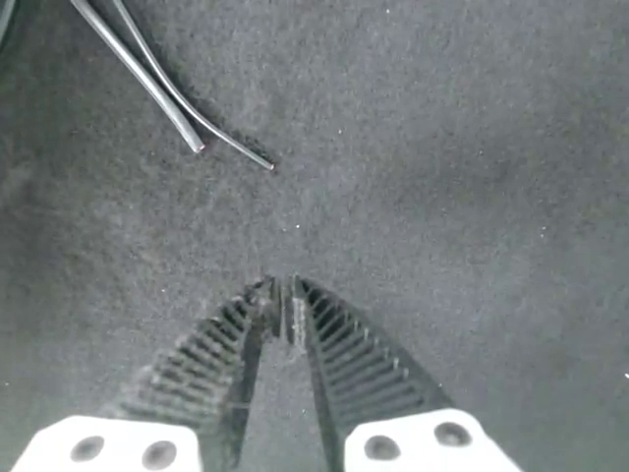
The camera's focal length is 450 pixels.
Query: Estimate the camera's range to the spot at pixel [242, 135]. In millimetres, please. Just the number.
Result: 164
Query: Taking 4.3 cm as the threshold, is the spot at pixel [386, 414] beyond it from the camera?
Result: yes
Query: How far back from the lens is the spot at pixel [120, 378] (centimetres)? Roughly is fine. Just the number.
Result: 20
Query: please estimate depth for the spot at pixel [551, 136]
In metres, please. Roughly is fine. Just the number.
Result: 0.16
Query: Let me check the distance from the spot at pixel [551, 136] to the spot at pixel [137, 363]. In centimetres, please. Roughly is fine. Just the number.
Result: 19
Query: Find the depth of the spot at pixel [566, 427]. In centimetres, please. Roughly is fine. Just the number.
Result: 20
